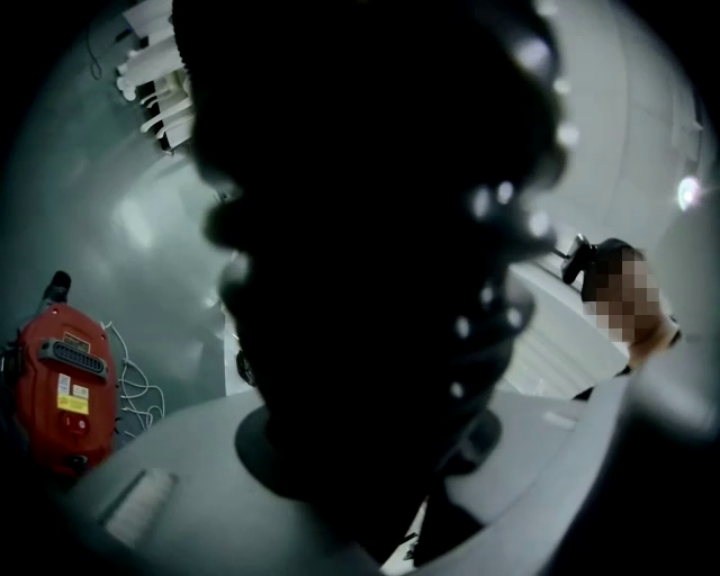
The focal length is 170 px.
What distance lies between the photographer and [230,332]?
1377mm

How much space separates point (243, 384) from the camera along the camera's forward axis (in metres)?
1.251

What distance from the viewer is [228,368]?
1.206m
